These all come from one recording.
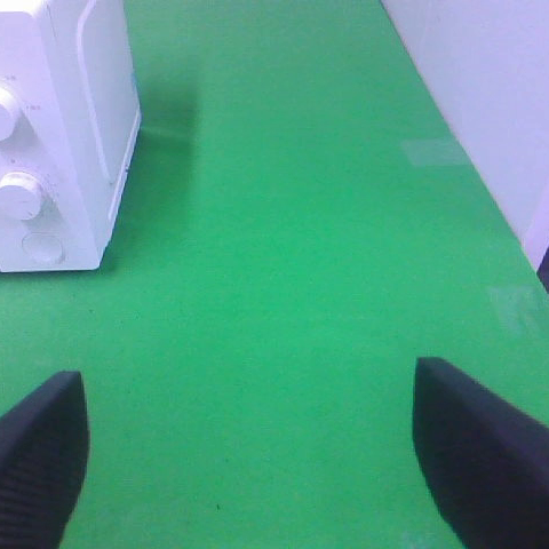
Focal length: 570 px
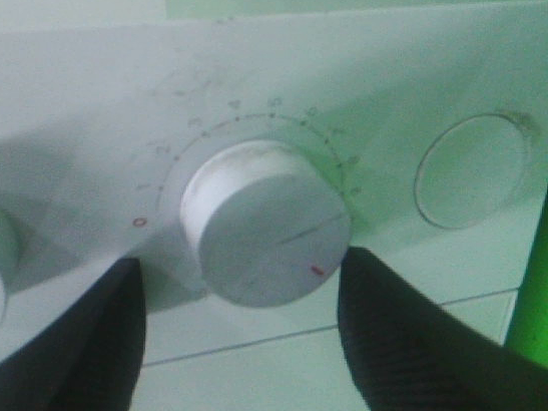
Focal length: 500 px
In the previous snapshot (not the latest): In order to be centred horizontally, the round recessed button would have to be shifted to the right.
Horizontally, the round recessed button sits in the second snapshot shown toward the right.
